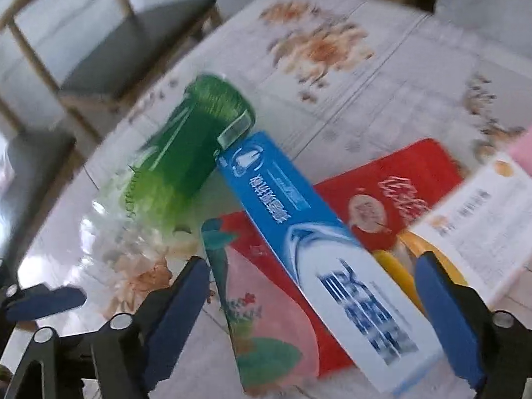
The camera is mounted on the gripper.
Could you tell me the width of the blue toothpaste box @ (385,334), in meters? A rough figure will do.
0.04 meters
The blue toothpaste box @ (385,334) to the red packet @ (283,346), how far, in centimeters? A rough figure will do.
7 centimeters
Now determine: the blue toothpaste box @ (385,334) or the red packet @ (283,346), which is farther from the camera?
the red packet
